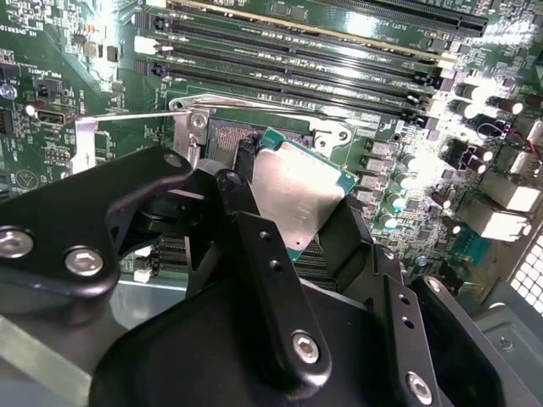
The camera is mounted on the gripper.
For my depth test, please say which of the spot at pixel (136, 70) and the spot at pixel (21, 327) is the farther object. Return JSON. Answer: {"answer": "spot at pixel (136, 70)"}
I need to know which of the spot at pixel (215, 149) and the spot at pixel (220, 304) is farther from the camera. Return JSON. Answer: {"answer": "spot at pixel (215, 149)"}
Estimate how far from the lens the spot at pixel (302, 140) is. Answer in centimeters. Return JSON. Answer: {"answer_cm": 19.2}
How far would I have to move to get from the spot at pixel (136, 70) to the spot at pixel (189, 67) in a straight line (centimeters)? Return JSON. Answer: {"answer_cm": 2.9}
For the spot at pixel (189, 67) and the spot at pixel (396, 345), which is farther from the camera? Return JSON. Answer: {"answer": "spot at pixel (189, 67)"}
